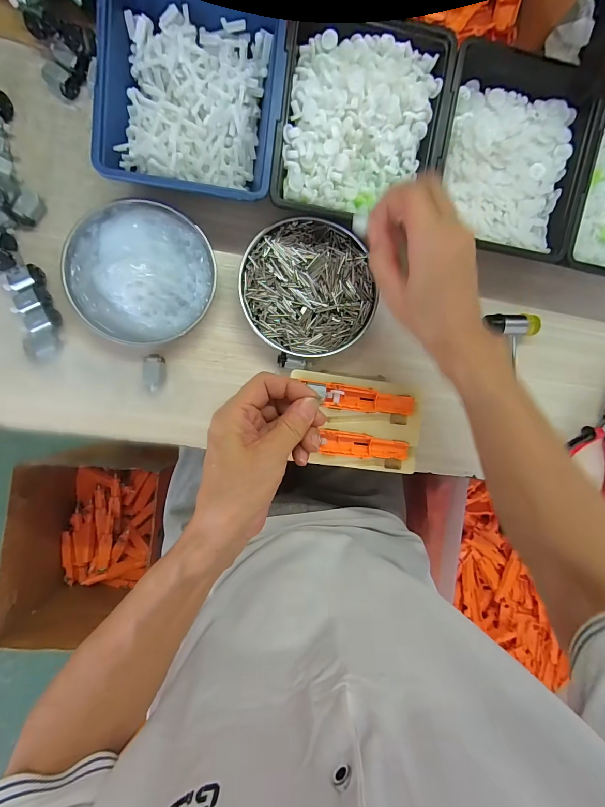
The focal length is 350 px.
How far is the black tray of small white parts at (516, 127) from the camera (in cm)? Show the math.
Opposite edges: (534, 55), (490, 249)
Real size ≈ 18.8 cm
Apparent size = √((534 − 490)² + (249 − 55)²) = 199 px
Depth = focal length × real size / apparent size = 350 × 18.8 / 199 = 33.1 cm
